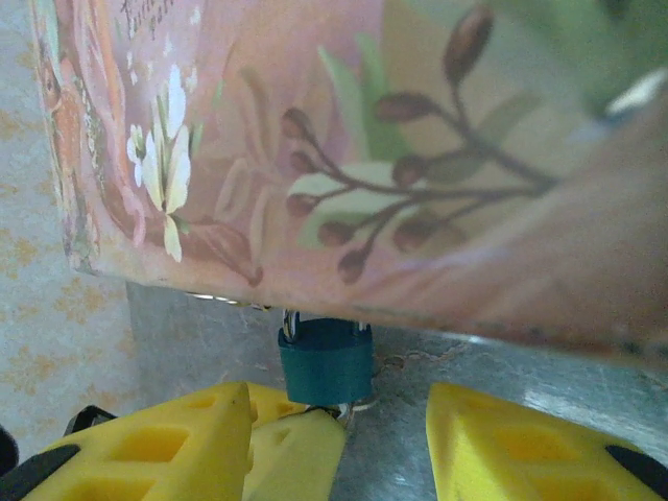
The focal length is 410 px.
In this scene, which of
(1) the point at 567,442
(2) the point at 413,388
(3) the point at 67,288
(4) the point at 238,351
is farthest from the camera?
(3) the point at 67,288

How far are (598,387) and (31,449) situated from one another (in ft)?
2.031

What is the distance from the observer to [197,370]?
0.314 m

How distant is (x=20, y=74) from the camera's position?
17.96 inches

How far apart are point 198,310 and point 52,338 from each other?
1.063 feet

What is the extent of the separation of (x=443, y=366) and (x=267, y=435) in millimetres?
61

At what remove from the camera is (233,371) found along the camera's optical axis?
266 millimetres

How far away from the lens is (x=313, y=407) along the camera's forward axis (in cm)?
12.2

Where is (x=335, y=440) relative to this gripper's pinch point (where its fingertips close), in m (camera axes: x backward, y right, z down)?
(-0.029, -0.001, 0.023)

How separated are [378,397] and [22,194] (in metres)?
0.500

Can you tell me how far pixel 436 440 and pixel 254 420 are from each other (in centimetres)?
6.6

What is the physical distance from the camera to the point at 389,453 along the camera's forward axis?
0.163m

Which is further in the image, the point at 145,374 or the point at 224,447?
the point at 145,374

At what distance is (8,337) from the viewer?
1.529ft

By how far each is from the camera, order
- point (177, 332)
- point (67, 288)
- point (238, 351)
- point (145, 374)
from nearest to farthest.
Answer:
point (238, 351) → point (177, 332) → point (145, 374) → point (67, 288)

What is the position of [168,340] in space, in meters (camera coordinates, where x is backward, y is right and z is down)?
(-0.360, -0.150, 0.083)

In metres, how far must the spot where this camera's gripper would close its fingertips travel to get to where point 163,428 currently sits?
0.039

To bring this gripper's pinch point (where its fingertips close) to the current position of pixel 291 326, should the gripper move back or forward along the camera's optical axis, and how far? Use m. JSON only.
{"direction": "forward", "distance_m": 0.019}

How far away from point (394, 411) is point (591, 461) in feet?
0.346

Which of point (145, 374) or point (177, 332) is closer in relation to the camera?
point (177, 332)

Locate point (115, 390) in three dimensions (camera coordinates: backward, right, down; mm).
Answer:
(-544, -300, 193)

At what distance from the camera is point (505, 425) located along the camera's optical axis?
0.070 meters

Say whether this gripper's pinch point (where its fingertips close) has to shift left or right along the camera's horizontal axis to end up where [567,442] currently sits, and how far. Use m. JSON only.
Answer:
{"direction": "right", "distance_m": 0.036}

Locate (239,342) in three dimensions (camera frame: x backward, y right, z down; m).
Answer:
(-0.253, -0.061, 0.059)

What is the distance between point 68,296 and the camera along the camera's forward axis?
1.645 ft

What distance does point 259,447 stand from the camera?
0.115 m
